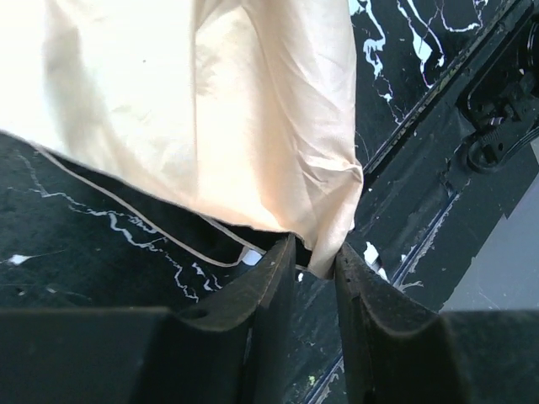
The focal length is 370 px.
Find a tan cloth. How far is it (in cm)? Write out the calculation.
Position in the image: (184, 93)
Endpoints: (23, 138), (353, 138)
Size in pixels = 353 - 23 = 330 px
True size: about 13.0 cm
Distance from the camera = focal length * true size / size in pixels = 370 * 13.0 / 330 = 14.6 cm
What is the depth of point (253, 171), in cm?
16.3
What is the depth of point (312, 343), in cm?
22.6
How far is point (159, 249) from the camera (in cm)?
17.5
